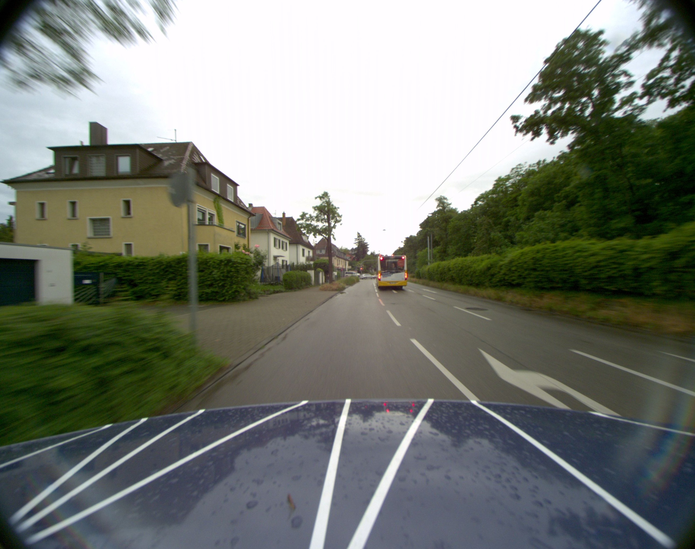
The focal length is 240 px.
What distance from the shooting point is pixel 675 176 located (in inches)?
573

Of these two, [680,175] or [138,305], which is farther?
[680,175]

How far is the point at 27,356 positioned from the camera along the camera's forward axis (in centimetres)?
224

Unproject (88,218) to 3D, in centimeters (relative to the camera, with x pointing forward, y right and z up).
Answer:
(1686, -1801, 402)

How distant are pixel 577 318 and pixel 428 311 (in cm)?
464

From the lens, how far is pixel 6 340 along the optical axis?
7.84 feet

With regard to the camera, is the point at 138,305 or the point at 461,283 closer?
the point at 138,305

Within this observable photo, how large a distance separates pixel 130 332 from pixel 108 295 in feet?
42.9

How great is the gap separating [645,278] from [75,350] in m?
11.1

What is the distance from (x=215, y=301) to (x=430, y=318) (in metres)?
10.6

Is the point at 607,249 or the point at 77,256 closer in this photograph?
the point at 607,249

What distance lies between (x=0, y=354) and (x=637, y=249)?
11.9 metres

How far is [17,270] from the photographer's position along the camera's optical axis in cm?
891

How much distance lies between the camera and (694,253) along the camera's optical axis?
5.62 metres

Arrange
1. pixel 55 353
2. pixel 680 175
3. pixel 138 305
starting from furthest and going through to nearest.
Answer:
1. pixel 680 175
2. pixel 138 305
3. pixel 55 353

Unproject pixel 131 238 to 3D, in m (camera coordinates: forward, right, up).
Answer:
(16.69, -14.89, 2.63)

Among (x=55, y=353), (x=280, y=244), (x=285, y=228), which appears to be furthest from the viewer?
(x=285, y=228)

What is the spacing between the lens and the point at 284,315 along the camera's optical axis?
9.38 metres

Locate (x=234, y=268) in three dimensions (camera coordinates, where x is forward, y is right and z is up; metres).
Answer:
(12.27, -5.77, 0.43)

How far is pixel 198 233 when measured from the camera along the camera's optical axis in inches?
688

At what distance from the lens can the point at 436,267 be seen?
2518 cm

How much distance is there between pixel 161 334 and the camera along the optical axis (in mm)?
3677

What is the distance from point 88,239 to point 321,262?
21.9 meters
